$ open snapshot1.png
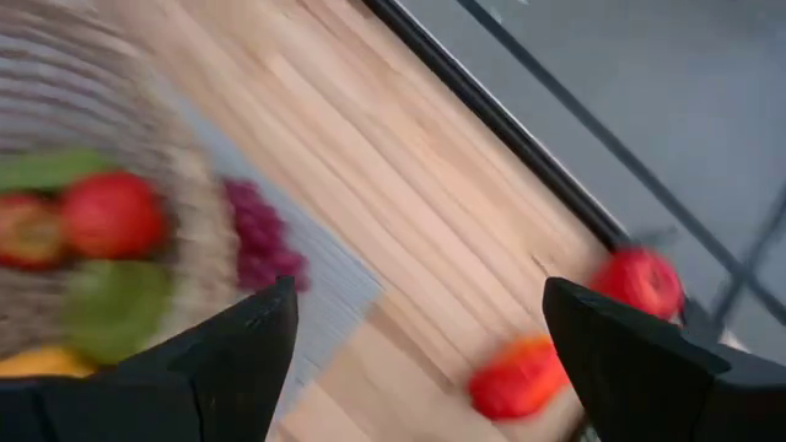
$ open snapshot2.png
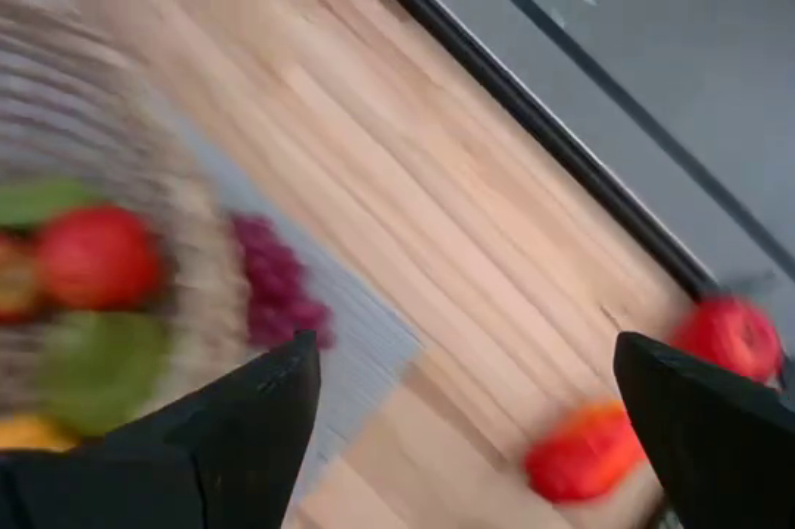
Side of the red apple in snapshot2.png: left.
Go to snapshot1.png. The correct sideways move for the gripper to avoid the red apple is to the right.
